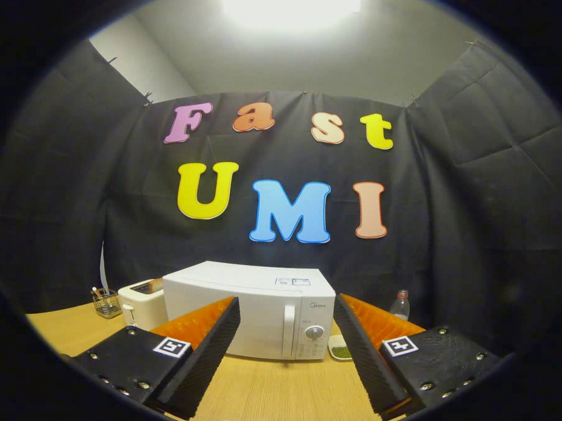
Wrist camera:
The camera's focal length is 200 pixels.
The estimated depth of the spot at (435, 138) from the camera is 26.6 in.
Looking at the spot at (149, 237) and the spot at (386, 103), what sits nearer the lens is the spot at (149, 237).
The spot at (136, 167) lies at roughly 34.0 in from the camera.
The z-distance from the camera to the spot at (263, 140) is 37.3 in.
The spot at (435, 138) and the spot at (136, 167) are 59.2 in apart.
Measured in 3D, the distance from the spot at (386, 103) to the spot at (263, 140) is 33.4 in.
